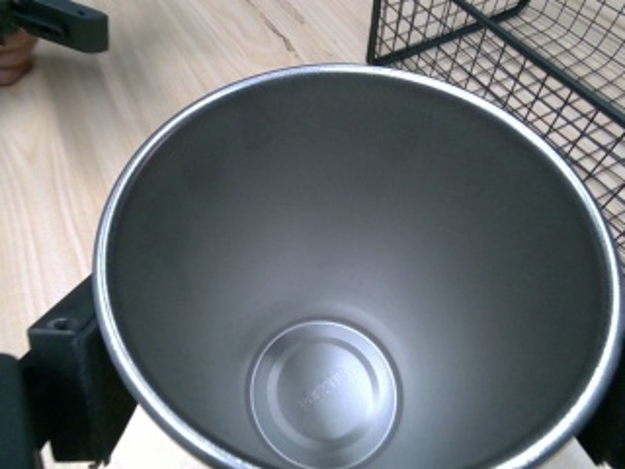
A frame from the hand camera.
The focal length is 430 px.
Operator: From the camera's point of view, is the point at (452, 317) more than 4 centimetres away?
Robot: Yes.
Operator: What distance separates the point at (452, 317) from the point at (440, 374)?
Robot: 1.4 centimetres.
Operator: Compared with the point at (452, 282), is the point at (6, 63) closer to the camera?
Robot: No.
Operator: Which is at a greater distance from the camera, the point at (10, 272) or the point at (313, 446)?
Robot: The point at (10, 272).
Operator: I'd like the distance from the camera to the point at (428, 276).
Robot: 10.6 centimetres.
